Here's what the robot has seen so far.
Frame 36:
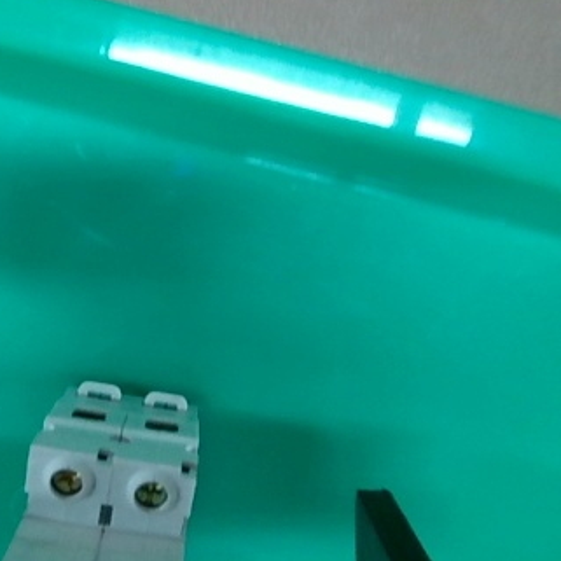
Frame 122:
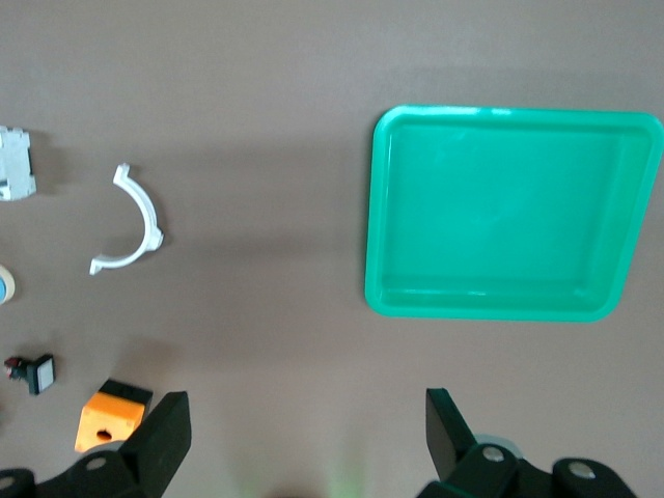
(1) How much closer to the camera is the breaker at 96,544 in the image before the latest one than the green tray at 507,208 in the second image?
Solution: 36.6 centimeters.
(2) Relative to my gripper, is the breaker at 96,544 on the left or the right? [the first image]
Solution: Left.
